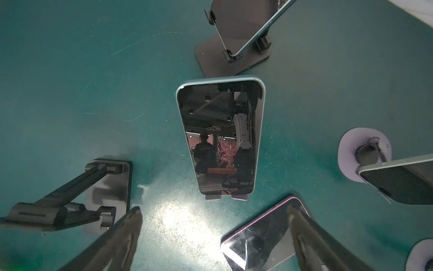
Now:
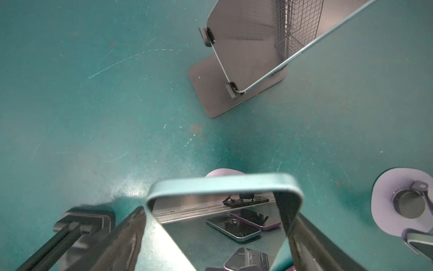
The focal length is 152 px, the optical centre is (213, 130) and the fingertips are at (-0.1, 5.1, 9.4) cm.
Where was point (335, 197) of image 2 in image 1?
[309, 150]
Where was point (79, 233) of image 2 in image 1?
[105, 171]
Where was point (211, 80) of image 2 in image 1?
[213, 55]
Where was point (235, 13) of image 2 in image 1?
out of view
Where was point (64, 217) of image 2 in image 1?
[92, 162]
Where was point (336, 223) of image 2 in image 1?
[310, 171]
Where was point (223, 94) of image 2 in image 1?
[221, 67]
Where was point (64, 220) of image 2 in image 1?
[93, 163]
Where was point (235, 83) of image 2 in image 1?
[230, 50]
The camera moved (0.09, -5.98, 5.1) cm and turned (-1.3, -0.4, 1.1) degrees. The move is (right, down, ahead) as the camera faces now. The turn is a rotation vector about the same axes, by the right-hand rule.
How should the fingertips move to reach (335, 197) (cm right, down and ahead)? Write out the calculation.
Same point in image 1: (309, 150)
Lens distortion: small
Without the rotation = (309, 150) rotated by (1.3, 0.4, -1.1) degrees = (311, 145)
Parallax in y = 145 − 197 = -52 px
Pixels from centre = 145 − 130 = 15 px
Depth = (focal length × move down − pixels from centre × move ahead) ÷ parallax = (152 × (-5.98) − 15 × 5.1) ÷ (-52) = (-908.96 − 76.5) ÷ (-52) = -985.46 ÷ (-52) = 19.0 cm
Right of the camera ≈ 15.4 cm
Down from the camera ≈ 7.9 cm
Offset = (right, down, depth) − fingertips = (15.4, 7.9, 19.0) − (-0.1, 5.1, 9.4) = (15.5, 2.8, 9.6) cm
Between the fingers? no
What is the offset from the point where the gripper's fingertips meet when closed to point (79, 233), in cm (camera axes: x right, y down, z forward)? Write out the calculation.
Same point in image 1: (105, 171)
Lens distortion: small
Without the rotation = (105, 171) rotated by (1.3, 0.4, -1.1) degrees = (108, 169)
Parallax in y = 169 − 233 = -64 px
Pixels from centre = 169 − 130 = 39 px
Depth = (focal length × move down − pixels from centre × move ahead) ÷ parallax = (152 × (-5.98) − 39 × 5.1) ÷ (-64) = (-908.96 − 198.9) ÷ (-64) = -1107.86 ÷ (-64) = 17.3 cm
Right of the camera ≈ -15.3 cm
Down from the camera ≈ 11.0 cm
Offset = (right, down, depth) − fingertips = (-15.3, 11.0, 17.3) − (-0.1, 5.1, 9.4) = (-15.2, 5.9, 7.9) cm
Between the fingers? no
